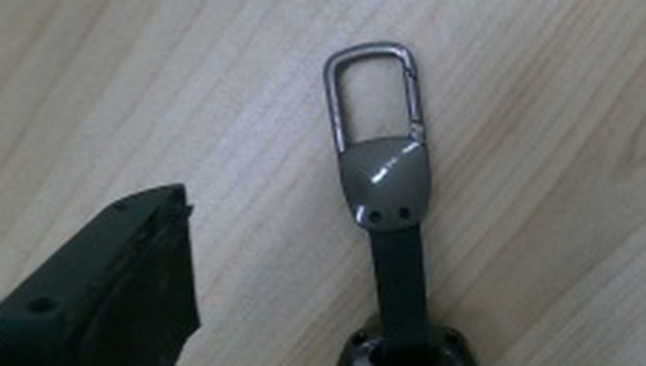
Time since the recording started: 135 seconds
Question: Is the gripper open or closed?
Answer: It can't be told for sure, as only one finger is in view.

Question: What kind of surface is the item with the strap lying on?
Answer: It is lying on a light surface with a wood-grain pattern.

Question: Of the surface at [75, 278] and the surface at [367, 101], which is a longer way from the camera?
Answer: The surface at [367, 101]

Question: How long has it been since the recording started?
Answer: It has been 135 seconds since the recording started.

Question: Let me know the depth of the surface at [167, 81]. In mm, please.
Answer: Roughly 157 mm

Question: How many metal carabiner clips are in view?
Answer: Just one.

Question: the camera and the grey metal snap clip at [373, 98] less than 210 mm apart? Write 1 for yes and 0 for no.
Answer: 1

